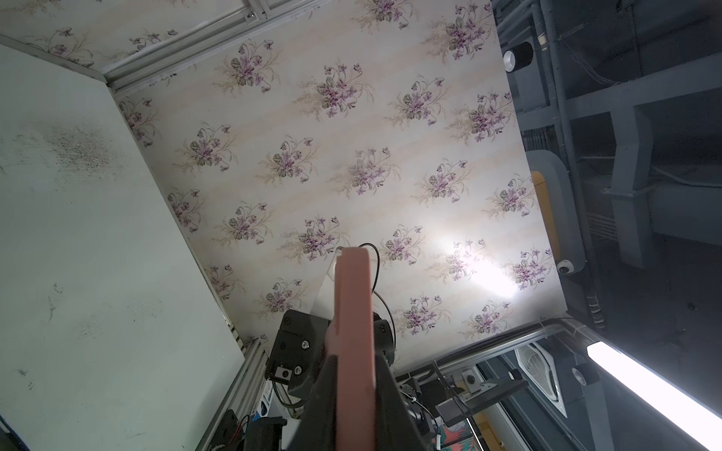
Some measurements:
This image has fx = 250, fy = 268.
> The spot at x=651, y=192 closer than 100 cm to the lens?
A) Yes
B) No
B
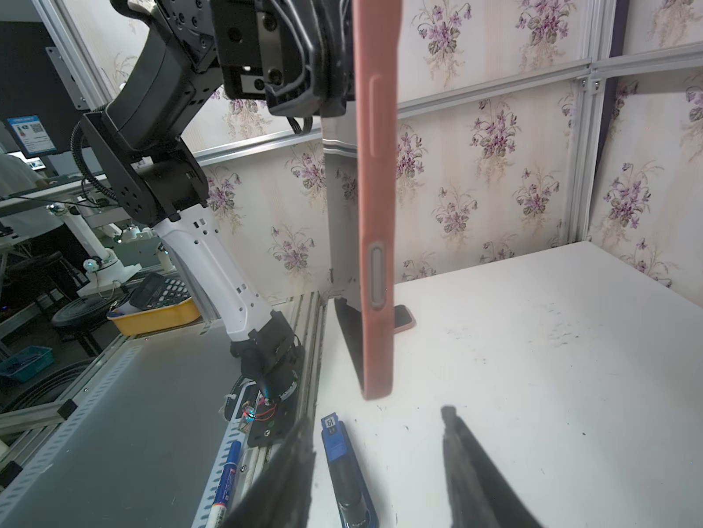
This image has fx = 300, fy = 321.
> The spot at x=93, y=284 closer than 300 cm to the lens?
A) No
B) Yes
B
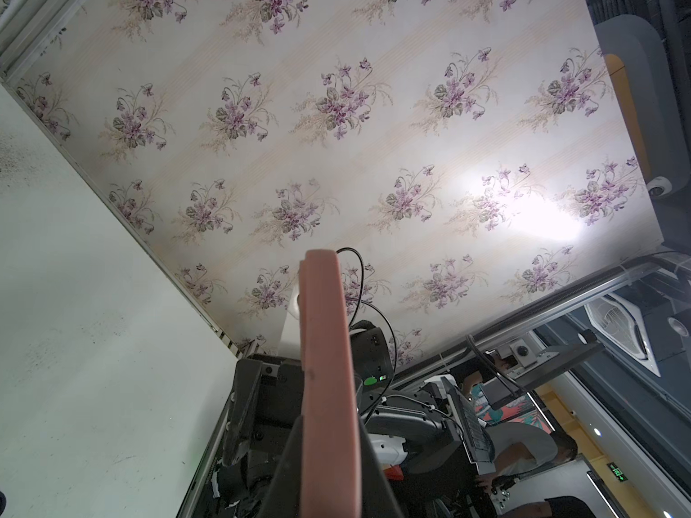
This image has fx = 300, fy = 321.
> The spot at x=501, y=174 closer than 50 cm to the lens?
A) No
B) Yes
A
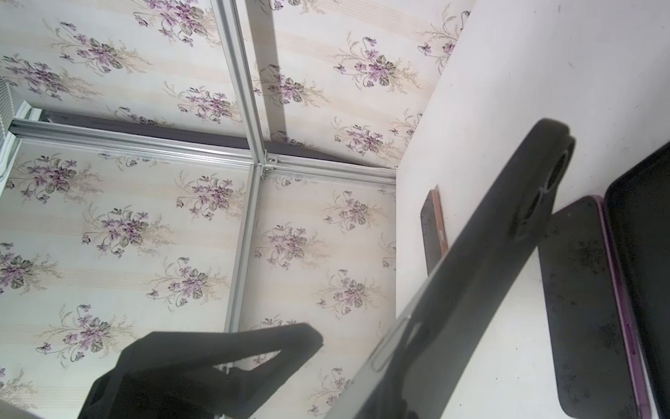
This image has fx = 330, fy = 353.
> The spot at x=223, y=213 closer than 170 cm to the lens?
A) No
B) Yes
B
